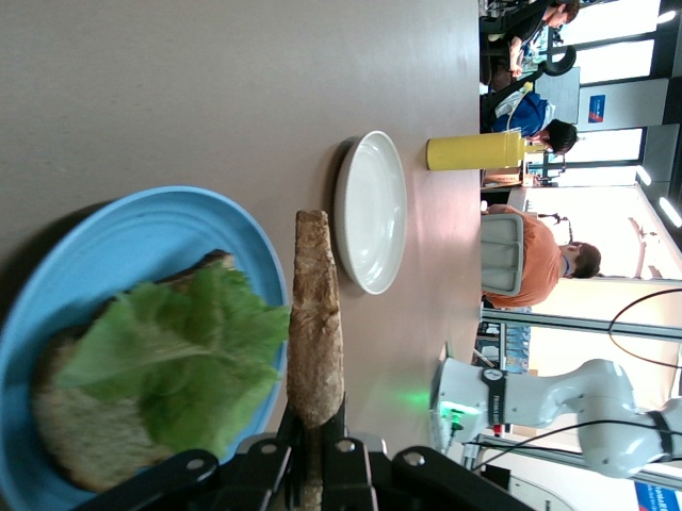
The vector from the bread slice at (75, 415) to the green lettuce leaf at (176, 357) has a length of 5.1 cm.
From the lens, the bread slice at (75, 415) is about 19.4 cm away.
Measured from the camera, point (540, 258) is 202.2 cm away.
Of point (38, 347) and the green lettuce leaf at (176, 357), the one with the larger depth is the green lettuce leaf at (176, 357).
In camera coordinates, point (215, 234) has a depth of 28.5 cm.
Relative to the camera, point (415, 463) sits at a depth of 10.6 cm.
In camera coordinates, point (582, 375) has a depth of 84.8 cm.
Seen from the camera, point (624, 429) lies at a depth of 78.4 cm.
